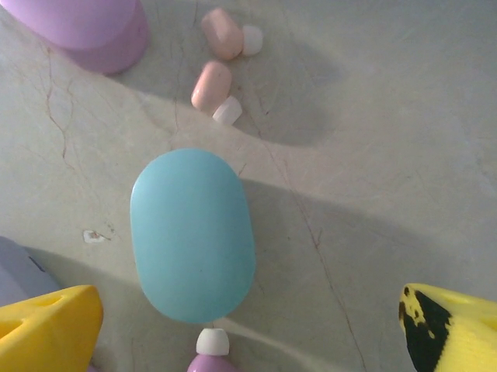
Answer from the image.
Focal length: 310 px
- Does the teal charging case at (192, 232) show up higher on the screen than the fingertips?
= Yes
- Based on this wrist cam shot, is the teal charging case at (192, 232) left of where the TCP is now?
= Yes
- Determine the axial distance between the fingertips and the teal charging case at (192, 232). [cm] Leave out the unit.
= 1.1
